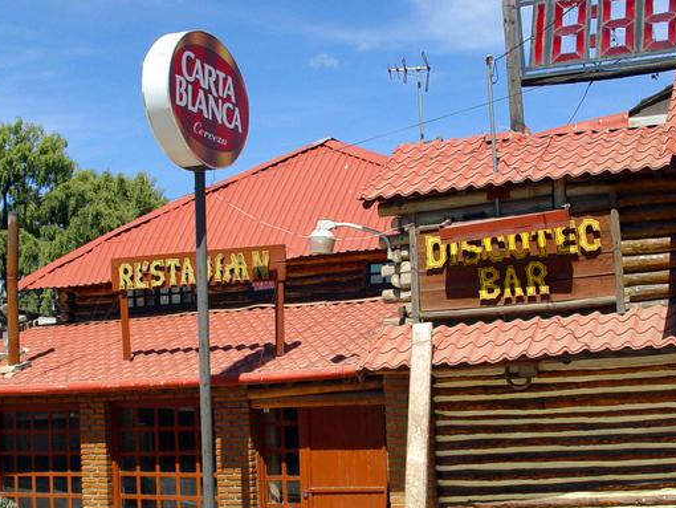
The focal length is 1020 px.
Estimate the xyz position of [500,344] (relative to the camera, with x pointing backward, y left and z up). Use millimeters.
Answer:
(-11952, -1906, -1058)

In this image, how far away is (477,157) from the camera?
13587mm

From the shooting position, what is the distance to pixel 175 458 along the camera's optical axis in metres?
15.4

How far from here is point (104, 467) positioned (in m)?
15.5

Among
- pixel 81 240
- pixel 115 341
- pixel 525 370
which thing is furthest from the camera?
pixel 81 240

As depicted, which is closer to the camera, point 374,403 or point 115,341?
point 374,403

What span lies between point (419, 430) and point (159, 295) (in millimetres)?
8613

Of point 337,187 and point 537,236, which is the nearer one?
point 537,236

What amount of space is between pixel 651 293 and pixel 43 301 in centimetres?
3186

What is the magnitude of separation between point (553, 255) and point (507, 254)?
21.9 inches

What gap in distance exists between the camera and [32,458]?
651 inches

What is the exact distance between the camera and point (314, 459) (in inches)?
523

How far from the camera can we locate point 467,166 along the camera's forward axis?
523 inches

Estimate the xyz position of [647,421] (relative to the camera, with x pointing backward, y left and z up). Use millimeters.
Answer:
(-11734, -3587, -1935)

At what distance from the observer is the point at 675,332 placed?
11.1 meters

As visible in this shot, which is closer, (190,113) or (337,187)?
(190,113)

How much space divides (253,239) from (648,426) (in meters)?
8.88

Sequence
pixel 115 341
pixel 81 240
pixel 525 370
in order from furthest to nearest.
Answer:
1. pixel 81 240
2. pixel 115 341
3. pixel 525 370

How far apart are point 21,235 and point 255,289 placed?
83.3 ft

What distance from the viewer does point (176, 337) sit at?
16954 mm

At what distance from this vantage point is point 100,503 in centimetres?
1547

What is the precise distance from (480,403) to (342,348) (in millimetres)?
2657

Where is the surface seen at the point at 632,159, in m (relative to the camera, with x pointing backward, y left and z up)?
(-11.94, -3.45, 1.10)
